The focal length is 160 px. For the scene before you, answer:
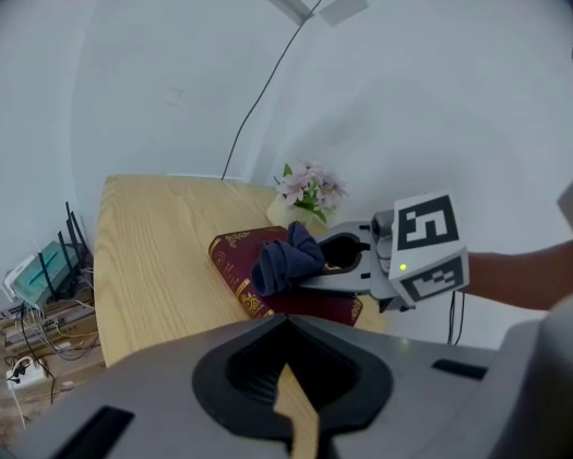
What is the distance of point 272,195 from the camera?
0.611 meters

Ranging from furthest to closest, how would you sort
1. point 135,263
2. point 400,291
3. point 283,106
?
point 283,106, point 135,263, point 400,291

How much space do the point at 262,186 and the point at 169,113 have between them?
16.55 inches

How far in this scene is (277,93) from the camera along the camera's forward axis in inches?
21.97

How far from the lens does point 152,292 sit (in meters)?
0.168

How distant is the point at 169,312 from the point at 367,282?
0.758 ft

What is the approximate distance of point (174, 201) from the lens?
0.322 metres

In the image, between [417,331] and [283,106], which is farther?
[283,106]

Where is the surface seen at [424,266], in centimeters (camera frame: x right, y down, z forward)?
(10.1, 2.6, 9.9)

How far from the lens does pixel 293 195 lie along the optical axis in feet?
1.181

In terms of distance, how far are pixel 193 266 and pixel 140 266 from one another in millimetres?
79

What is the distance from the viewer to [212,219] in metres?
0.340

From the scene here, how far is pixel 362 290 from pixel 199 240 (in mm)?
268

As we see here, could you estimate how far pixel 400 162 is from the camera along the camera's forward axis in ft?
1.353

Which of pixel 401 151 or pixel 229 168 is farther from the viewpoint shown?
pixel 229 168

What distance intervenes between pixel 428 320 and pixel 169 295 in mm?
631

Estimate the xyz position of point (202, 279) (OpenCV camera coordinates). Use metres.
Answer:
(-0.123, 0.073, 0.220)

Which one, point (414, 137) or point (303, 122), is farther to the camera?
point (303, 122)

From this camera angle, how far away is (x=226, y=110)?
0.508m

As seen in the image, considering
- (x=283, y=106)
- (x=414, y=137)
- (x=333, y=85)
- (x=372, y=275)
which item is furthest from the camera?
(x=283, y=106)

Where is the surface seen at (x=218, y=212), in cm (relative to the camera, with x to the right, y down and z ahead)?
(-15.9, -4.0, 37.0)

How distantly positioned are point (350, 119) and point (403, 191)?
298 millimetres

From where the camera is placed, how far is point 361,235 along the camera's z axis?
0.653 ft
